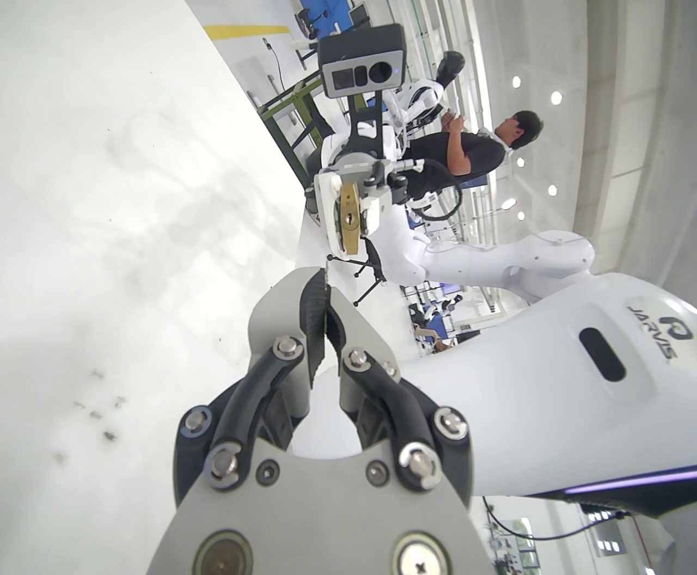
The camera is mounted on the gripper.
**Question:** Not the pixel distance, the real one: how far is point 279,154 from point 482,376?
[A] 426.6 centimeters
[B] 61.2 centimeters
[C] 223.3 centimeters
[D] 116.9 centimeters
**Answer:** B

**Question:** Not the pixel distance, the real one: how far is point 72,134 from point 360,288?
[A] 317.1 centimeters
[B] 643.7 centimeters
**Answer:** A

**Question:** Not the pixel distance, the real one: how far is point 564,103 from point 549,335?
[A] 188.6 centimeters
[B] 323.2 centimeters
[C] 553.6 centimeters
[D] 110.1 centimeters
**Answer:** C

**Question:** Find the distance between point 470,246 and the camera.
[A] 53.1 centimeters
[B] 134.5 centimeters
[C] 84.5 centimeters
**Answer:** A

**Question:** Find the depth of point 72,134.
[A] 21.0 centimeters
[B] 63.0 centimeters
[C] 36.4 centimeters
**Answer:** A

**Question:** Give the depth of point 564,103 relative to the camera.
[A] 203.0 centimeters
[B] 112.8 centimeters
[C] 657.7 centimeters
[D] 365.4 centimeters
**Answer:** D

